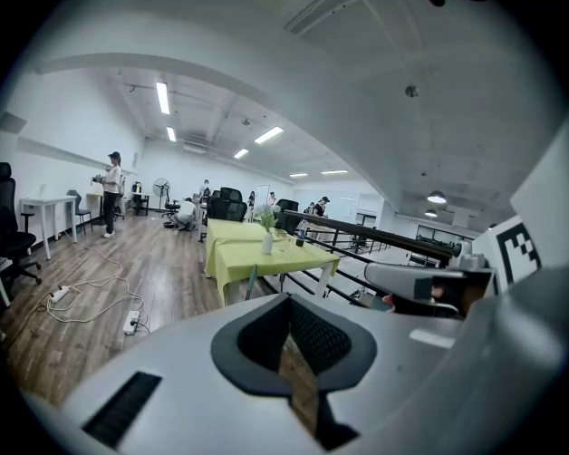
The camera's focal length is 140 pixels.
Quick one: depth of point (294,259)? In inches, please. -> That's 30.2 inches.
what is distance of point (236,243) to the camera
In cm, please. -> I'd say 84.4 centimeters.
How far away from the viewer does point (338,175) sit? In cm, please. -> Depth: 558.9 centimeters.
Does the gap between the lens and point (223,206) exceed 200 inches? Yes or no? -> No.
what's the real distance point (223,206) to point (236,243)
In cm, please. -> About 103.6 centimeters, straight-line.
